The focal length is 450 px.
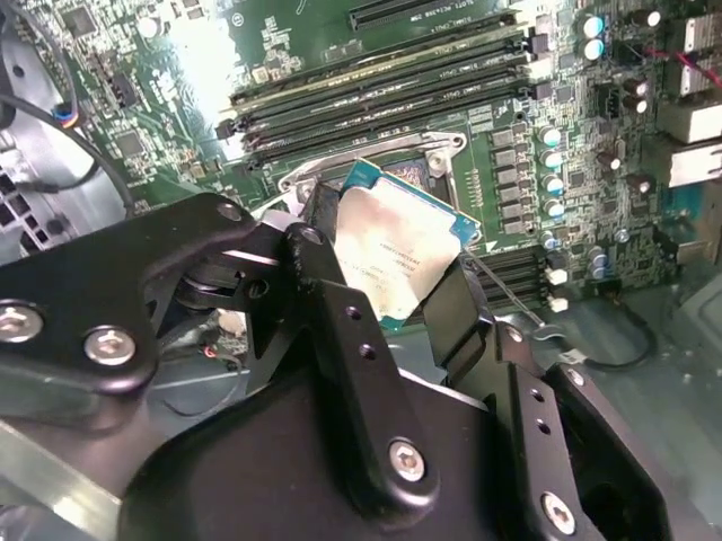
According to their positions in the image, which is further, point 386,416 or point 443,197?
point 443,197

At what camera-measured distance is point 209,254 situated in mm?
94

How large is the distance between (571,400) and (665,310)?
181mm

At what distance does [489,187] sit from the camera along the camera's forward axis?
0.243 metres

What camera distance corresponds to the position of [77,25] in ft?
0.687

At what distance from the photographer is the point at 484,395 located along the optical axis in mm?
101

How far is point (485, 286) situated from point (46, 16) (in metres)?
0.268

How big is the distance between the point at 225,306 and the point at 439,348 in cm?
6.7

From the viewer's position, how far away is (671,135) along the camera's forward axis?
0.211 m

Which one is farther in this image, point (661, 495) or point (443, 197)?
point (443, 197)

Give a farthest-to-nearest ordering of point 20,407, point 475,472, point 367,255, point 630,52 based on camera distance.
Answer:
point 630,52 > point 367,255 > point 475,472 > point 20,407

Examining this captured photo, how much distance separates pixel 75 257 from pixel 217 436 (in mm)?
38

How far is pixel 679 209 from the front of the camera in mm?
240

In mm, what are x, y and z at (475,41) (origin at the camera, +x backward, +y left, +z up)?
(-204, -54, 105)

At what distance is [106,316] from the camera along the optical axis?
0.064m

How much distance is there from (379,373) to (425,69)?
179mm

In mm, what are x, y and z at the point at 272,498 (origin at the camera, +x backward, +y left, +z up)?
(-57, 11, -30)

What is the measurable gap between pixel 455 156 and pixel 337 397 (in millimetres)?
191

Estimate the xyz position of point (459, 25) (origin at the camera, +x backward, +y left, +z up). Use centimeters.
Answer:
(-20.2, -4.6, 11.1)

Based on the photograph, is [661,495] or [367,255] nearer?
[661,495]

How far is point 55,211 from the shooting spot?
0.279m

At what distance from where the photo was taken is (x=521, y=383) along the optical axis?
0.095 m

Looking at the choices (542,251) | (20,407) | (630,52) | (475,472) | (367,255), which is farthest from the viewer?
(542,251)
